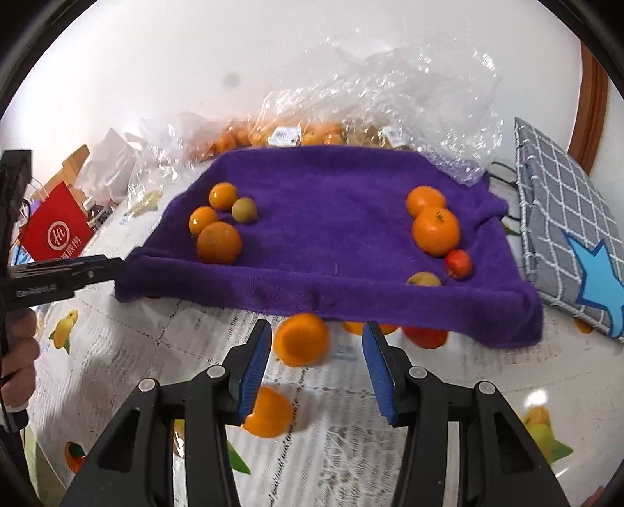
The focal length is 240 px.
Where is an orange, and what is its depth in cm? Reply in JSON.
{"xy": [300, 339], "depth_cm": 13.9}
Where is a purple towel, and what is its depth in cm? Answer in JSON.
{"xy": [332, 218], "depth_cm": 23.3}
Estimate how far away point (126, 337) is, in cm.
16.7
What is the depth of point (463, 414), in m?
0.061
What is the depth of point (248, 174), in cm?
29.7
